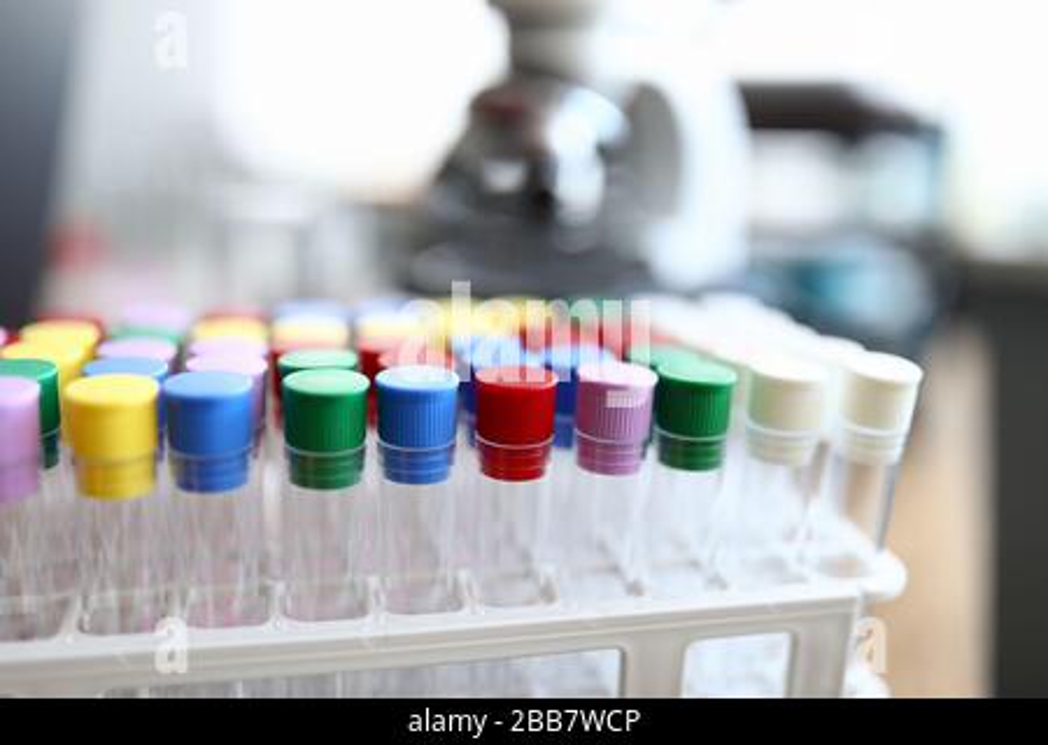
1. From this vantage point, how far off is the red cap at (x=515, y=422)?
It's roughly 9.3 inches from the lens.
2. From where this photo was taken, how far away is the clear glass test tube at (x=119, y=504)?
I'd estimate 9.4 inches.
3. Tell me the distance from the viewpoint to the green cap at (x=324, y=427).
That's 9.0 inches.
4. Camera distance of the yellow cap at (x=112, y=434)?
8.7 inches from the camera.
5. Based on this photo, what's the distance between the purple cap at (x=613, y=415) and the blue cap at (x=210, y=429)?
I get 2.6 inches.
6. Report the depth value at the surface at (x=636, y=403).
About 9.4 inches.
